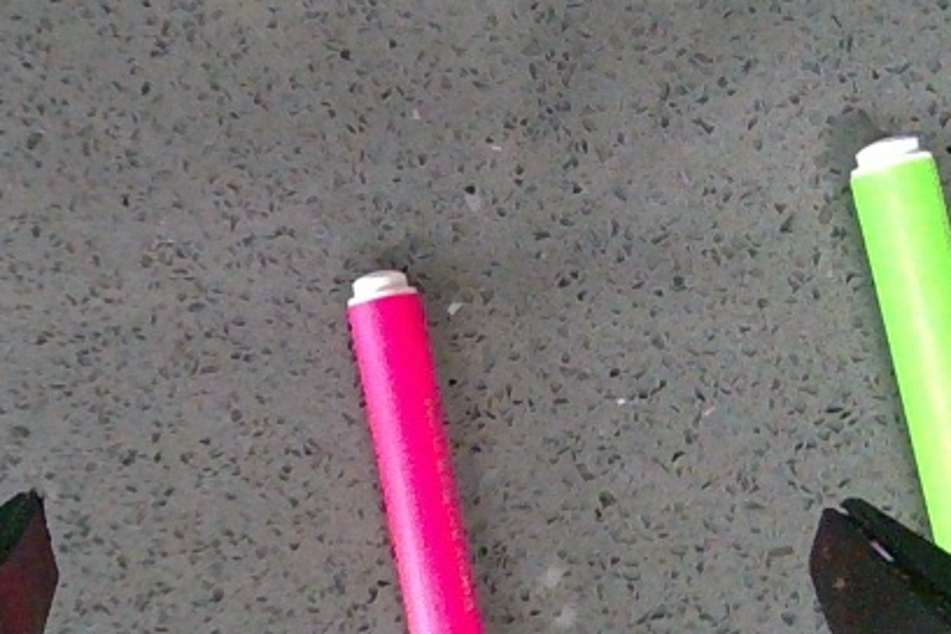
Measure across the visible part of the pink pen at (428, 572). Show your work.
Real size ≈ 1.4 cm
Edge pixels: (400, 578), (469, 565)
Size in the image = √((469 − 400)² + (578 − 565)²) = 70 px
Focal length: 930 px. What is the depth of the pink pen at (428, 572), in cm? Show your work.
Depth = focal length × real size ÷ size in the image = 930 × 1.4 ÷ 70 = 18.6 cm
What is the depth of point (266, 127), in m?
0.21
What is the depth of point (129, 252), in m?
0.22
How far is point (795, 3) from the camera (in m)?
0.20
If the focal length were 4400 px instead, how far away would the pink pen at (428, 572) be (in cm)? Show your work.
Depth = focal length × real size ÷ size in the image = 4400 × 1.4 ÷ 70 = 88.0 cm
